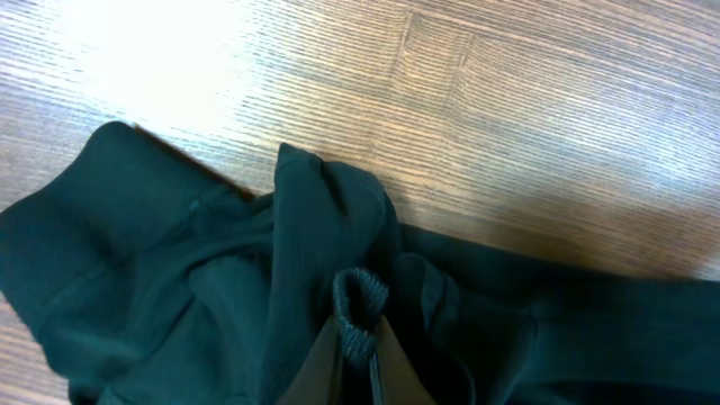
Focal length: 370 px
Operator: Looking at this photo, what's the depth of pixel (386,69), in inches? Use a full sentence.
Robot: Pixel (386,69) lies at roughly 8.2 in from the camera.
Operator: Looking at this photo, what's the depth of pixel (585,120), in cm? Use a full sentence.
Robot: Looking through the camera, pixel (585,120) is about 22.1 cm away.
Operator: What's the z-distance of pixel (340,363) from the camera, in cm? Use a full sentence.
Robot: The estimated depth of pixel (340,363) from the camera is 7.0 cm.
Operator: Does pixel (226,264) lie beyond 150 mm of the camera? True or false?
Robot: true
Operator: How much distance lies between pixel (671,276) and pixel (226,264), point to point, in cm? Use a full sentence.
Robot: Taking depth into account, pixel (671,276) and pixel (226,264) are 29.3 cm apart.
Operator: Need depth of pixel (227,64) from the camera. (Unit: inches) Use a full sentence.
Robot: The z-distance from the camera to pixel (227,64) is 8.0 in.
